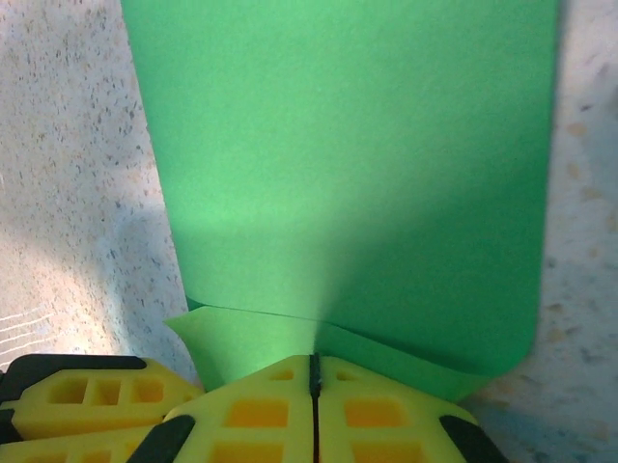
Camera distance of the spot at pixel (544, 341)? Use a full sentence.
The camera sees the spot at pixel (544, 341) at a depth of 6.0cm.

I'd like to know the distance between the spot at pixel (134, 226) and the spot at pixel (100, 278). Use a full sentence.
The actual distance between the spot at pixel (134, 226) and the spot at pixel (100, 278) is close to 5.5cm.

Is the spot at pixel (134, 226) at less than 8.5cm from the camera?
No

Could you work out the distance between the spot at pixel (330, 390) and the spot at pixel (544, 341)? Use a full sentence.
The real-world distance between the spot at pixel (330, 390) and the spot at pixel (544, 341) is approximately 3.8cm.

How far off is the spot at pixel (290, 353) from whoever took this picture? Use a full sentence.
The distance from the camera to the spot at pixel (290, 353) is 10.0cm.

depth of the spot at pixel (56, 270)
Use a full sentence.
The z-distance from the camera to the spot at pixel (56, 270) is 23.5cm.

What's the z-distance of the spot at pixel (233, 231) from the camera? Use a full sentence.
The spot at pixel (233, 231) has a depth from the camera of 10.5cm.

how far between the spot at pixel (233, 231) and the spot at pixel (56, 270)
Use a full sentence.
Measured in 3D, the distance from the spot at pixel (233, 231) to the spot at pixel (56, 270) is 19.0cm.

